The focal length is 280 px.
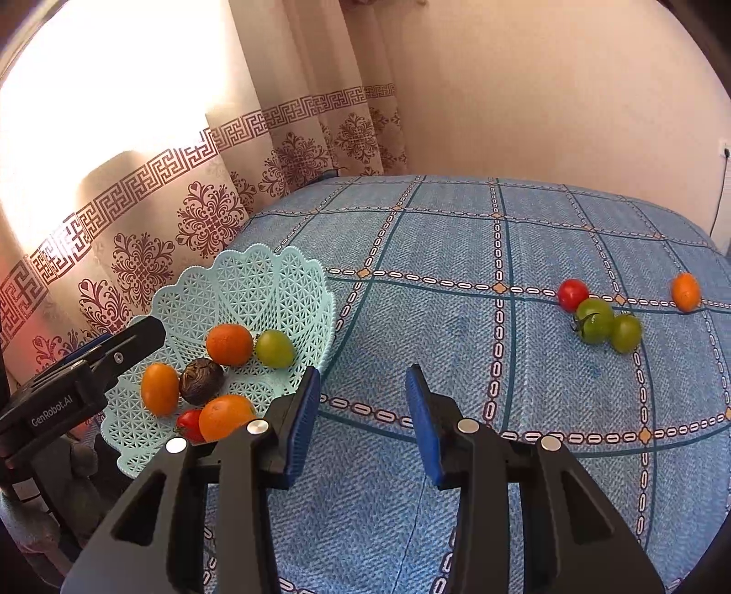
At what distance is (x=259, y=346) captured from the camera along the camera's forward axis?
0.199 metres

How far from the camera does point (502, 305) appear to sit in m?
0.210

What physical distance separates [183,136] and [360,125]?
0.473 m

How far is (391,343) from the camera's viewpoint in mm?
204

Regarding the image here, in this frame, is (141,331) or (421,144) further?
(421,144)

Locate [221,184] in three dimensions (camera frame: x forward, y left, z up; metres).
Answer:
(0.372, 0.220, 0.182)

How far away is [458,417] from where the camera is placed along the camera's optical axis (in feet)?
0.272

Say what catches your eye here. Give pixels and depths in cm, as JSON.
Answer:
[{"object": "blue checked tablecloth", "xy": [457, 237], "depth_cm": 28.2}]

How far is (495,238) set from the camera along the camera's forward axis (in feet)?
0.887

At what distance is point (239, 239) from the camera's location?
380 millimetres

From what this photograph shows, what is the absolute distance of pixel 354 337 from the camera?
0.216 metres

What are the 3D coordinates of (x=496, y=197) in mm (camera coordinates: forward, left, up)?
(343, -187, 145)

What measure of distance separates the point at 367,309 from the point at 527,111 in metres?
0.976

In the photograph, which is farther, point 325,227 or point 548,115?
point 548,115

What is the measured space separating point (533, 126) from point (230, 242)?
100.1 cm

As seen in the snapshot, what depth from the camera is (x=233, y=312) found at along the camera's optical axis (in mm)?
250

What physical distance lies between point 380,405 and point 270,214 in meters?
0.359
